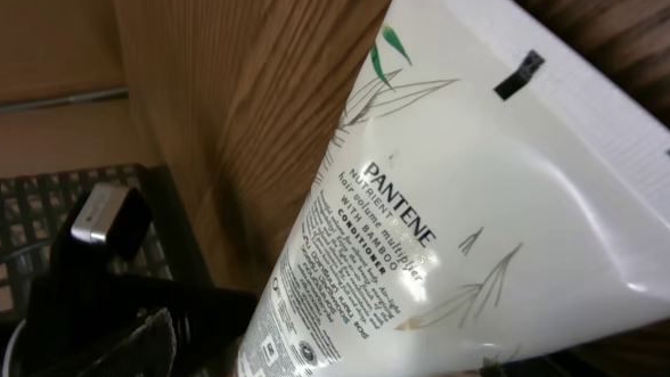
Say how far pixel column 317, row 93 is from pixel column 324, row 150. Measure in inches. 0.9 inches.
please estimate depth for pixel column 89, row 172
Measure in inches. 18.6 inches.
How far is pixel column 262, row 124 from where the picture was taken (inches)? 7.3 inches.
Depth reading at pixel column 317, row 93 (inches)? 5.4 inches.
